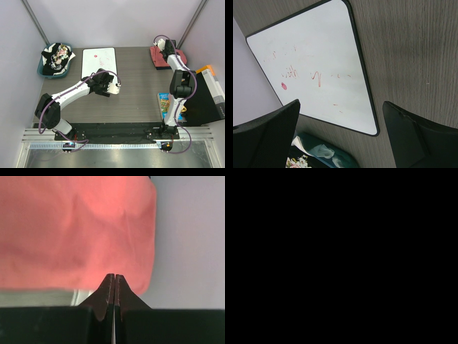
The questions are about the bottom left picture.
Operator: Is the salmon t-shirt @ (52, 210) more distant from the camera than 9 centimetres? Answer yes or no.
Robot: Yes
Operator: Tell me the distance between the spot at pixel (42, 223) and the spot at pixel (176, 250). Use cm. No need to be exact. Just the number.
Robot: 20
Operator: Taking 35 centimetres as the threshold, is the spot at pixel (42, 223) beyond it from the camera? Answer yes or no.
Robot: No
